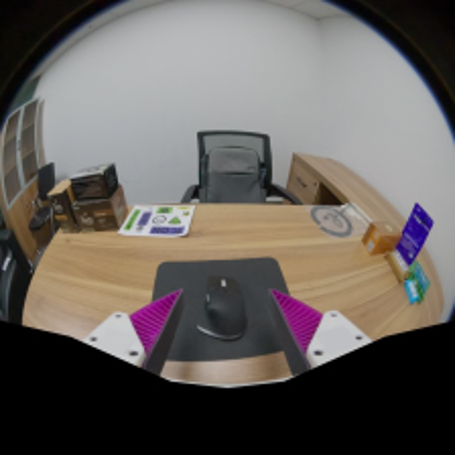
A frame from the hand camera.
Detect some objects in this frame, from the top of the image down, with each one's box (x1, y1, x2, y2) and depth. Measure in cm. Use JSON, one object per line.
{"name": "black office chair", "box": [181, 130, 303, 205], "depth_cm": 87.4}
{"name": "wooden cabinet", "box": [286, 154, 345, 205], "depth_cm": 107.4}
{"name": "black box", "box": [71, 162, 118, 201], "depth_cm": 33.8}
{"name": "brown cardboard box", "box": [73, 185, 128, 232], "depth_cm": 37.3}
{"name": "white sticker sheet", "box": [118, 205, 195, 238], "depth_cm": 46.6}
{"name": "black mouse pad", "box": [152, 258, 288, 362], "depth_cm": 34.4}
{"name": "black computer mouse", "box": [197, 276, 248, 341], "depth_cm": 23.6}

